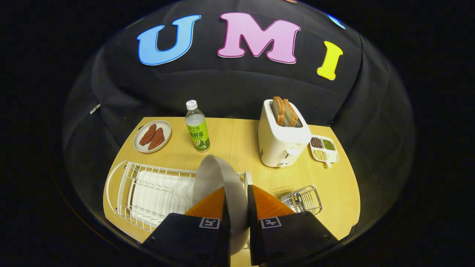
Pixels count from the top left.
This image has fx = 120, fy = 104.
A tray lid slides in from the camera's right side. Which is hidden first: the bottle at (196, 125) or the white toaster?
the white toaster
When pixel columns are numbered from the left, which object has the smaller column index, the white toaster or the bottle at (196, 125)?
the bottle
